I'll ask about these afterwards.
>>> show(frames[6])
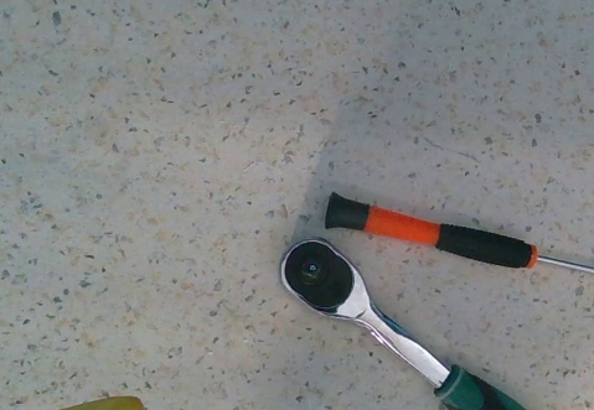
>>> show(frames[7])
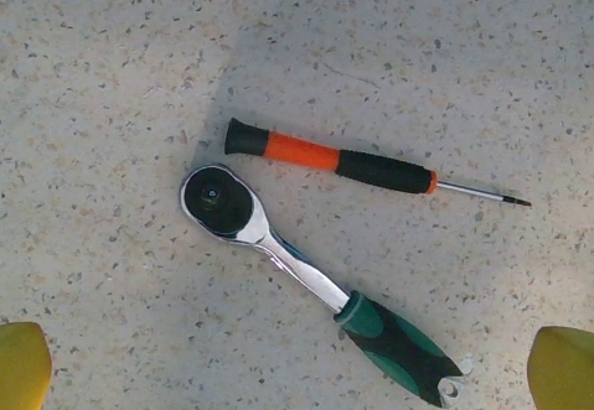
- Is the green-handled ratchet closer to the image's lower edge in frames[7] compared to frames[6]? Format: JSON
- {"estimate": "no"}
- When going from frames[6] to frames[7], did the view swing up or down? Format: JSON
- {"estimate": "down"}
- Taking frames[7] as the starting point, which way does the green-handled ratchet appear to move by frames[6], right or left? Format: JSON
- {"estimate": "right"}
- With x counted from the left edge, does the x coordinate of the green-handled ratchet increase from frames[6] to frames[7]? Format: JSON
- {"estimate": "no"}
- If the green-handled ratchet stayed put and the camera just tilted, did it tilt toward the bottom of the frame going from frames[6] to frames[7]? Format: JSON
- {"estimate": "yes"}
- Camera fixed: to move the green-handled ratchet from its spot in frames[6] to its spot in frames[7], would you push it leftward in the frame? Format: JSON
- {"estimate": "yes"}
